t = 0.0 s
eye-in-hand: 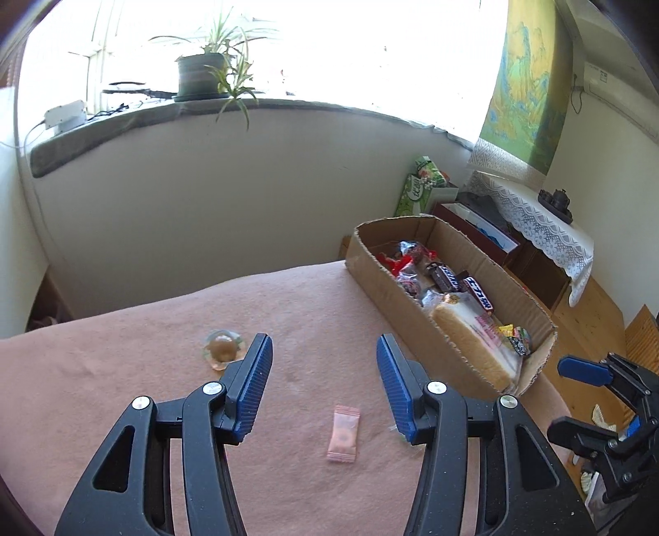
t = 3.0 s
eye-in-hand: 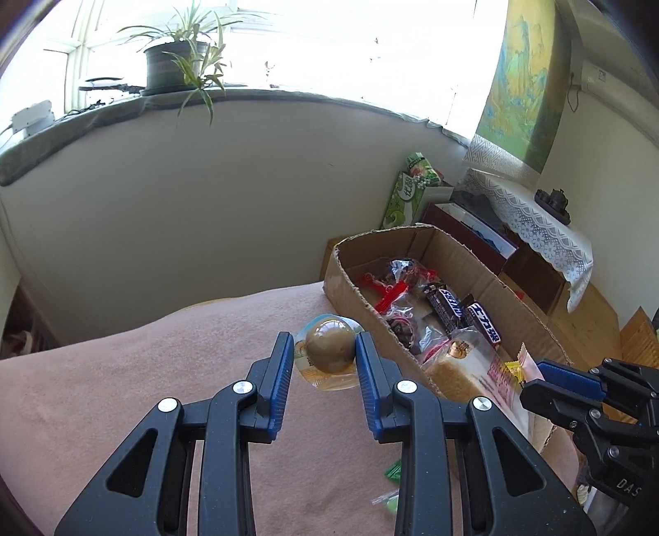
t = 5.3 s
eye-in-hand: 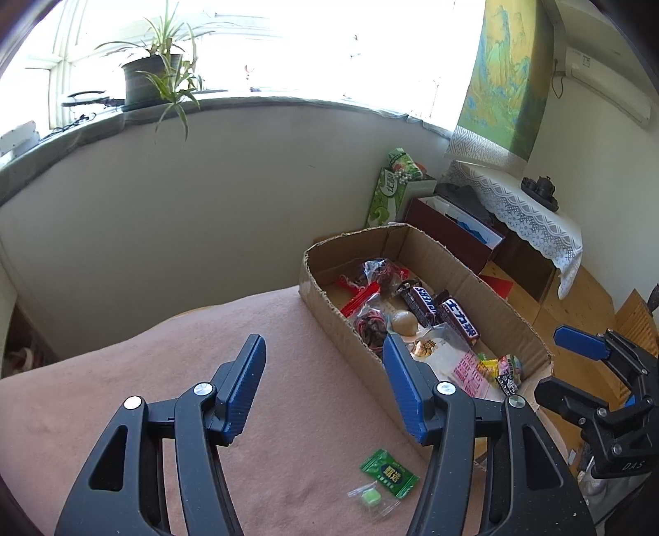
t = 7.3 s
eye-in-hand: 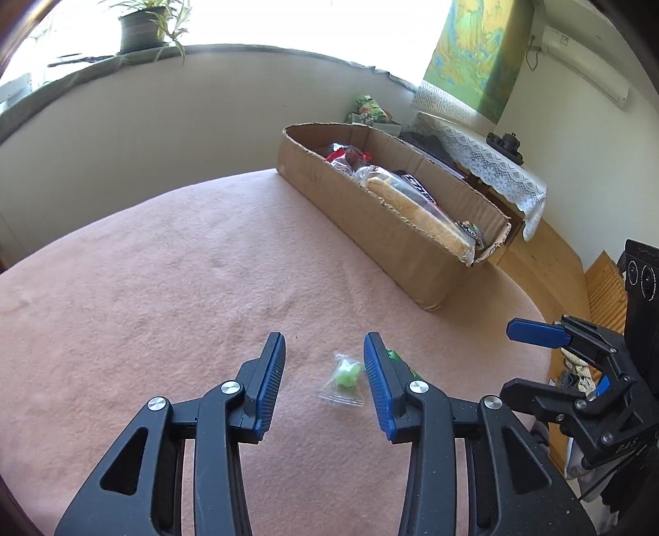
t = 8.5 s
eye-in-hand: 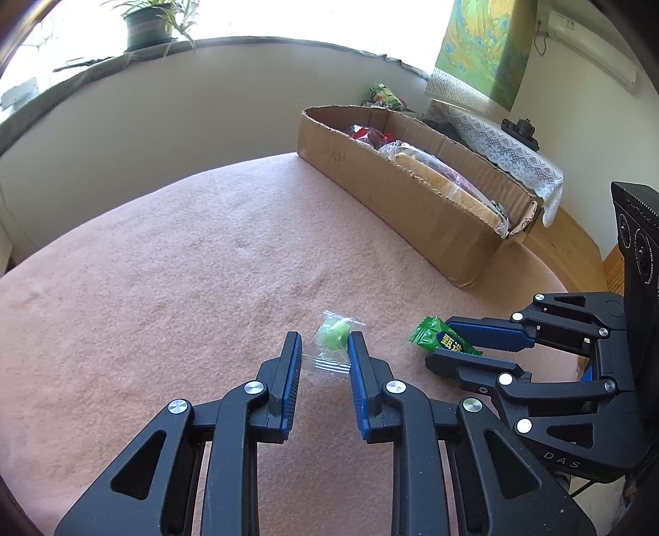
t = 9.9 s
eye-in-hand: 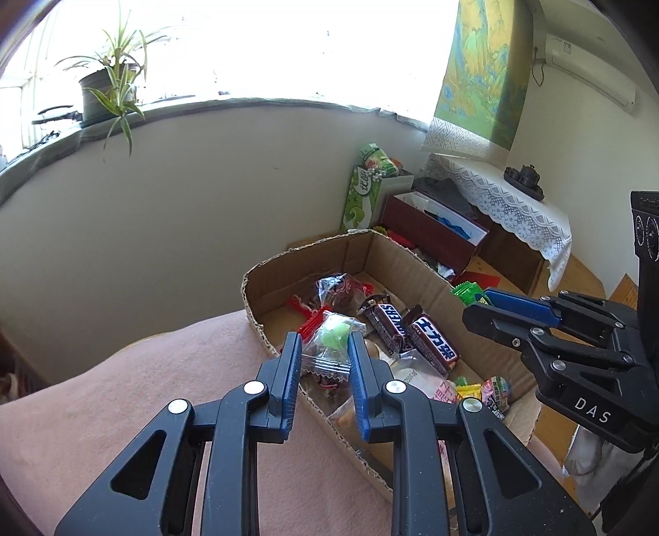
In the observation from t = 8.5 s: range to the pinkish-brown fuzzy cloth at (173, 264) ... 16.3 cm
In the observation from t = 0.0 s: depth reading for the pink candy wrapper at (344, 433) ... 17.3 cm
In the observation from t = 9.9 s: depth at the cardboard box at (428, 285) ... 25.1 cm
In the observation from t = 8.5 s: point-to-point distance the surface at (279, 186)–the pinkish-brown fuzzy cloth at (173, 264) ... 13.0 cm
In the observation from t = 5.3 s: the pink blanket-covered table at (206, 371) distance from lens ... 19.8 cm
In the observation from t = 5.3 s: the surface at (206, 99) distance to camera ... 38.6 cm
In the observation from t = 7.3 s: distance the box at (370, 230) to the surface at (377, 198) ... 3.4 cm
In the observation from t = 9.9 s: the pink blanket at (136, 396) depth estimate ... 15.8 cm
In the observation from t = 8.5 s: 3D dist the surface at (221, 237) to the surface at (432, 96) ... 115.5 cm
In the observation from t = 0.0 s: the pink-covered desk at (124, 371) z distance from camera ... 17.1 cm
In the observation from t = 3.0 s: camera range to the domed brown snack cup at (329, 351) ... 11.4 cm
